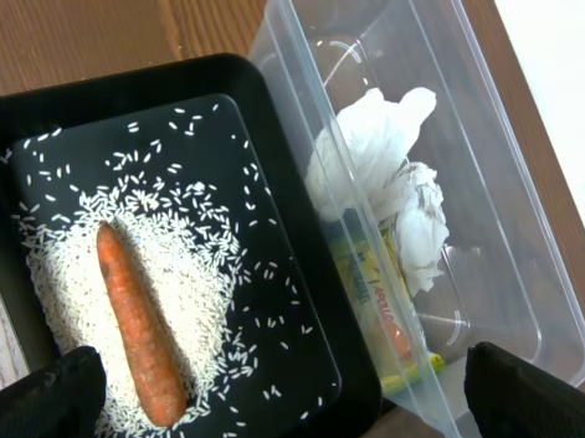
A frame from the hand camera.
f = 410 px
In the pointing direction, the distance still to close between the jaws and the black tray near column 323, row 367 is 15 centimetres.
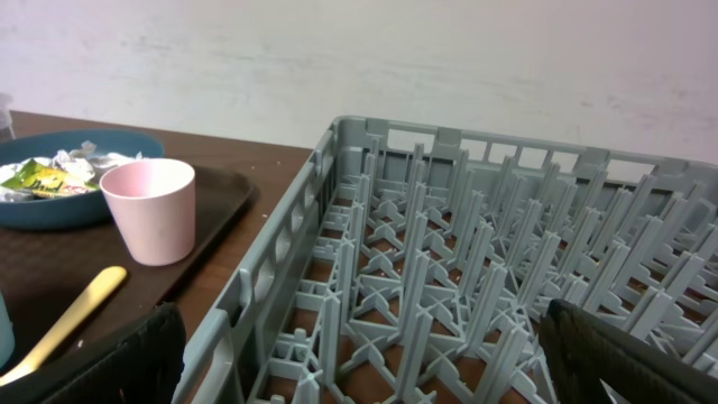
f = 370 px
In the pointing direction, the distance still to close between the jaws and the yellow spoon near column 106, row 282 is 18 centimetres.
